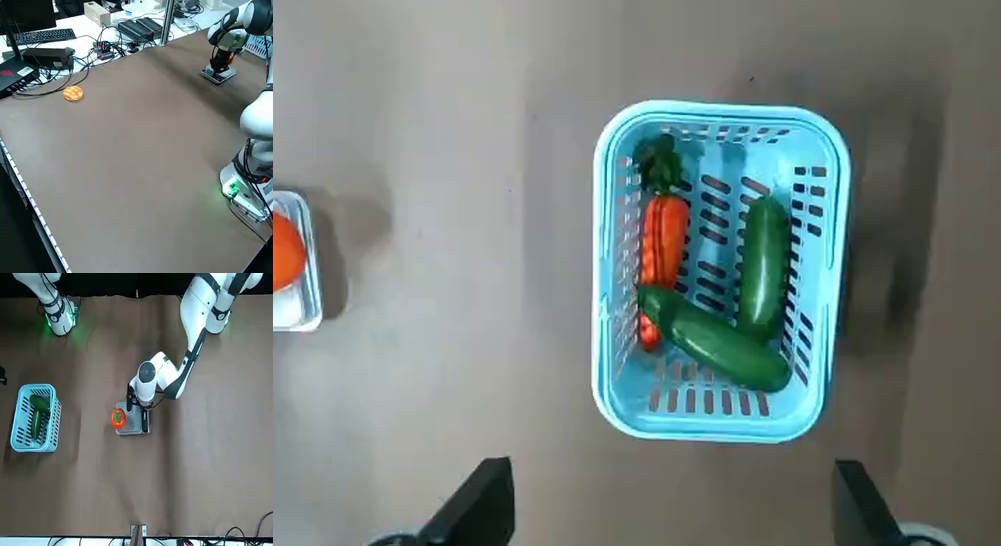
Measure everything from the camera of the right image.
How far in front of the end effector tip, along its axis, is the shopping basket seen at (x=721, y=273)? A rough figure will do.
The along-axis distance from the fingertips to the shopping basket seen at (x=721, y=273) works out to 0.43 m.

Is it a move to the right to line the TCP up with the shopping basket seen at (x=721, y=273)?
yep

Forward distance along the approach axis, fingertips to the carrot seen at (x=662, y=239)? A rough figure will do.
The along-axis distance from the fingertips to the carrot seen at (x=662, y=239) works out to 0.39 m.

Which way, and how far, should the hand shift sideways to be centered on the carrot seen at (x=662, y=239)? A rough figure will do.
Compared with the fingertips, the carrot seen at (x=662, y=239) sits off to the side by 0.04 m left.

